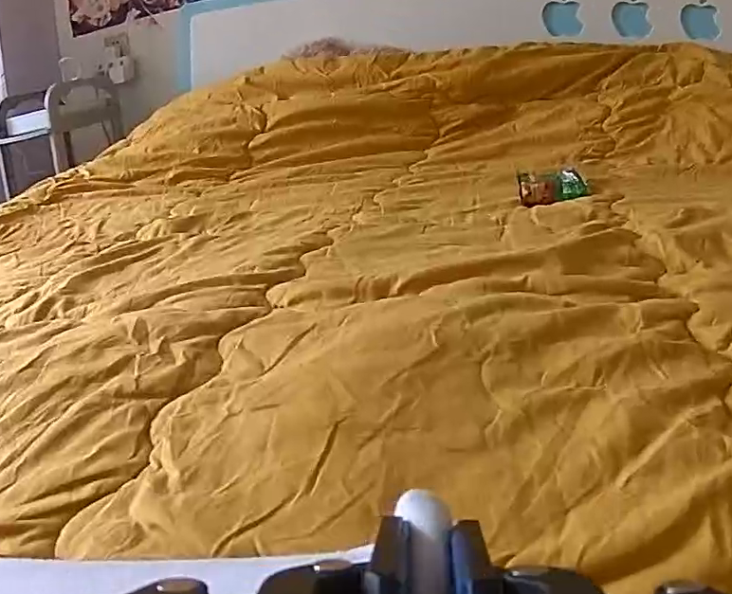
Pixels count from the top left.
headboard pixel:
(470, 14)
bed position in the image:
(442, 346)
the spot at pixel (491, 63) camera distance:
1.43 m
3D dist the spot at pixel (439, 92) to the spot at pixel (16, 129):
1.14 m
